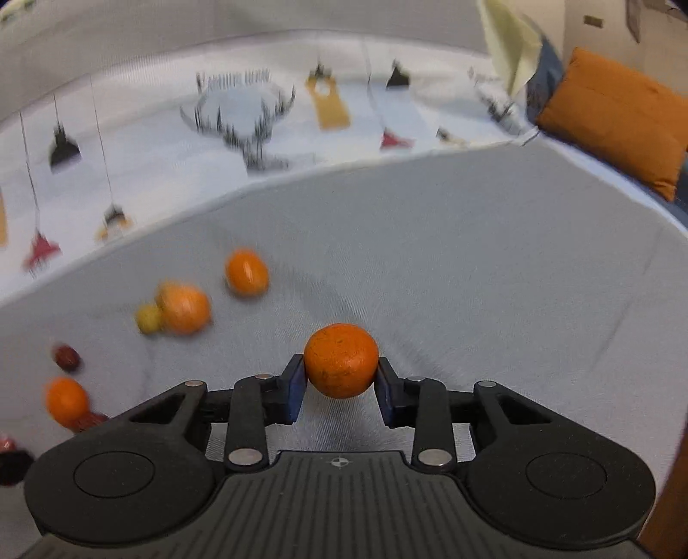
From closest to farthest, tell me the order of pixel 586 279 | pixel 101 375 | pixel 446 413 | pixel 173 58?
1. pixel 446 413
2. pixel 101 375
3. pixel 586 279
4. pixel 173 58

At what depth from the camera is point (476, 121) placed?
0.63m

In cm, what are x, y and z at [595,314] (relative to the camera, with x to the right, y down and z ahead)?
(21.4, 2.2, 21.0)

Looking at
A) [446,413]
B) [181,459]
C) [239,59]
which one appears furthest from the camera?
[239,59]

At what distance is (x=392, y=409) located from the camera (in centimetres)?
9.6

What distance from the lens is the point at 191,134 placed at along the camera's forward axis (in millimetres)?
420

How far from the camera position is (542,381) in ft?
0.56

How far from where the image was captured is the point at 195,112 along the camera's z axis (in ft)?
1.35

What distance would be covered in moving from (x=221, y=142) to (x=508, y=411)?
0.51 metres

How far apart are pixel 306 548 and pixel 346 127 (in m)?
0.59

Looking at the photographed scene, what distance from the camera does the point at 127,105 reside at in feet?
1.16

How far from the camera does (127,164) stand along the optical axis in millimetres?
382

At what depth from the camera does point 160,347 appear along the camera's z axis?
208 mm

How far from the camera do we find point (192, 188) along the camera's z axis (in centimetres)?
40.4

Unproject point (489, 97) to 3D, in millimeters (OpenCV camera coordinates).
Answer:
(364, -474, 635)

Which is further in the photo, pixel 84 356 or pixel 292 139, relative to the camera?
pixel 292 139

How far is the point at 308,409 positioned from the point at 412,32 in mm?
738

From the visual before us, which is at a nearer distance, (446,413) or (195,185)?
(446,413)

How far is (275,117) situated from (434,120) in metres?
0.34

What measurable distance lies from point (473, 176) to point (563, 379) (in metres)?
0.33

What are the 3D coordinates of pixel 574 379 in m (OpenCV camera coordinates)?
(0.156, 0.061, 0.168)

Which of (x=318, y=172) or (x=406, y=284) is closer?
(x=406, y=284)

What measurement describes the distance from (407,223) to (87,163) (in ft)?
1.55
